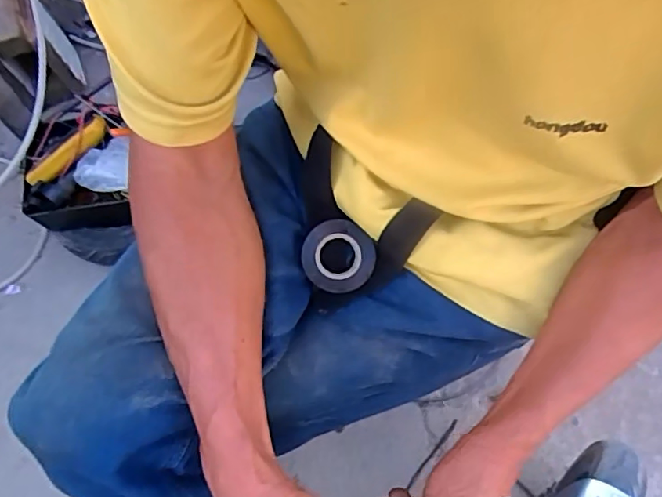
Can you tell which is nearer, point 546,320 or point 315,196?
point 546,320

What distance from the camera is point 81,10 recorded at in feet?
4.442

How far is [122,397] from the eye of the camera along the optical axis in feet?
1.300

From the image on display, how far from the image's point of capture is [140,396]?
1.316 feet

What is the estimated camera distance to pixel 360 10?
0.293 m

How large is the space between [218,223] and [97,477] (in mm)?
217

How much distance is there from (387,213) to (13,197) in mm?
1069

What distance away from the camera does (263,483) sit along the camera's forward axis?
0.360m

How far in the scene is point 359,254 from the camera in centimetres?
45.7

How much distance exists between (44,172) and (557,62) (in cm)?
96.7

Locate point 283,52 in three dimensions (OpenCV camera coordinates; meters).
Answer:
(-0.035, -0.145, 0.409)

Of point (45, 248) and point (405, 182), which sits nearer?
point (405, 182)

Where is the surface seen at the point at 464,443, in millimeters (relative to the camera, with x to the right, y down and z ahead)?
(105, 153, 400)

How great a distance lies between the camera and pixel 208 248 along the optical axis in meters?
0.396

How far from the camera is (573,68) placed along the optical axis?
0.814ft

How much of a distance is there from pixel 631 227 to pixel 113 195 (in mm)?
922

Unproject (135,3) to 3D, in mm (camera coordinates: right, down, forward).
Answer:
(-114, -143, 330)

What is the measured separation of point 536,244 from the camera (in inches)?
16.17

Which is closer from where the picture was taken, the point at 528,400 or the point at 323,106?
the point at 528,400

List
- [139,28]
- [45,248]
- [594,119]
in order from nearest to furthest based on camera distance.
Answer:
[594,119] → [139,28] → [45,248]

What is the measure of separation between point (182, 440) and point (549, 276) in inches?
12.64

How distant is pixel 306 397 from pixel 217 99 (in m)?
0.284

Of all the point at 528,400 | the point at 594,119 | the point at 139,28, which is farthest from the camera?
the point at 528,400
